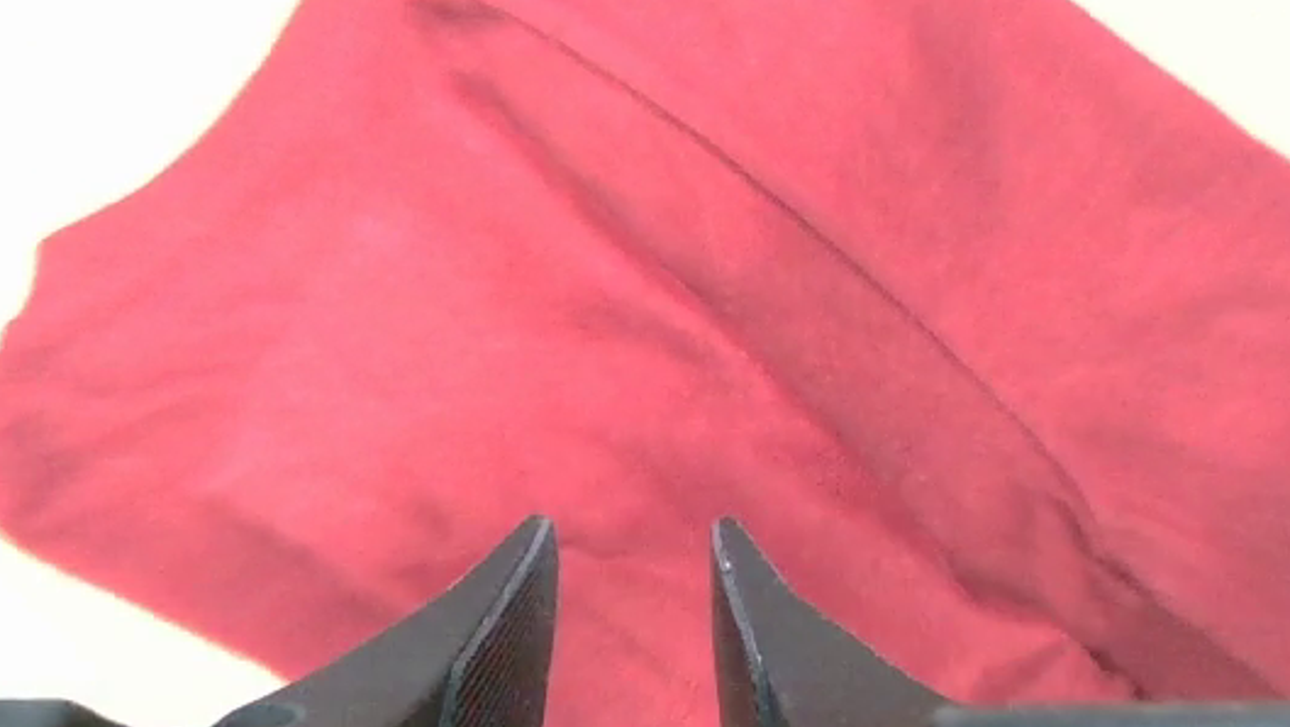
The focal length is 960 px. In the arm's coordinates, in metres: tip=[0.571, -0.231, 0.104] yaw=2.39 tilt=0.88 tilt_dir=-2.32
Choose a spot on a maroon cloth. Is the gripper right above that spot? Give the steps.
Maroon cloth: pixel (664, 186)
Spot straight below the gripper: (645, 483)
Gap right in the picture ≈ 0.005 m
Gap up in the picture ≈ 0.073 m
Picture right, in the arm's axes = (cos(yaw), sin(yaw)) = (cos(2.39), sin(2.39)) = (-0.731, 0.683)
Picture up, in the arm's axes = (-sin(yaw), cos(yaw)) = (-0.683, -0.731)
Move = gap right × picture right + gap up × picture up = 0.005 × (-0.731, 0.683) + 0.073 × (-0.683, -0.731) = (-0.054, -0.050) m
Goal = tip + move = (0.571, -0.231) + (-0.054, -0.050) = (0.517, -0.281) m
Distance to move = √((-0.054)² + (-0.050)²) = 0.074 m
Lined up (within 0.02 m)? 0.074 ≥ 0.02, so no
